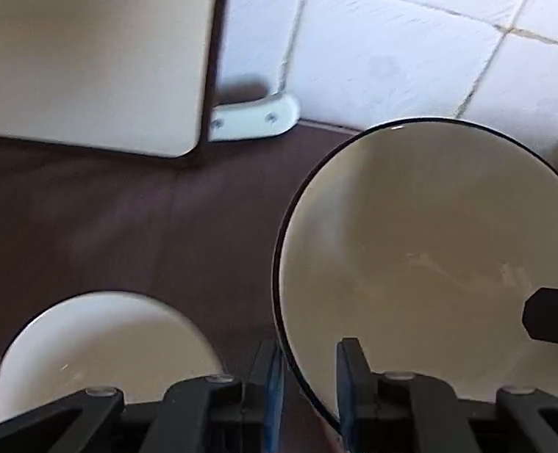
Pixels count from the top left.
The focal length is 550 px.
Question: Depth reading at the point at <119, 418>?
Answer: 9.1 cm

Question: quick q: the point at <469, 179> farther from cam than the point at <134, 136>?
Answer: nope

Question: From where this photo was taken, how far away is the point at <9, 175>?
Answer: 37.0 cm

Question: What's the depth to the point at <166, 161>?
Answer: 39.3 cm

